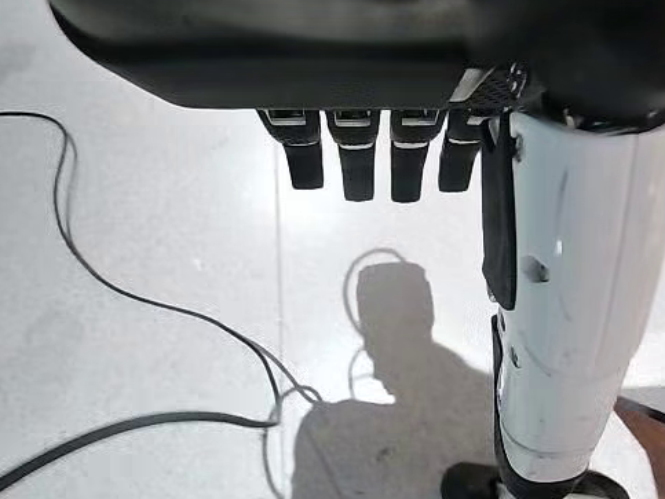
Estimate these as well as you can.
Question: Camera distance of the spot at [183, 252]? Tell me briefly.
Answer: Measured from the camera, the spot at [183, 252] is 593 millimeters away.

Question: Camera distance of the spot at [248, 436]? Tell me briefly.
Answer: Measured from the camera, the spot at [248, 436] is 523 millimeters away.

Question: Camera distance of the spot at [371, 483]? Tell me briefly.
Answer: Measured from the camera, the spot at [371, 483] is 488 millimeters away.

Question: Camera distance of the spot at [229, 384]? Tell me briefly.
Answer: Measured from the camera, the spot at [229, 384] is 542 millimeters away.

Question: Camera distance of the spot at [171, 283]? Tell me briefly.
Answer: Measured from the camera, the spot at [171, 283] is 585 millimeters away.

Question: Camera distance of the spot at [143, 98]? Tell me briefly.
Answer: Measured from the camera, the spot at [143, 98] is 662 millimeters away.

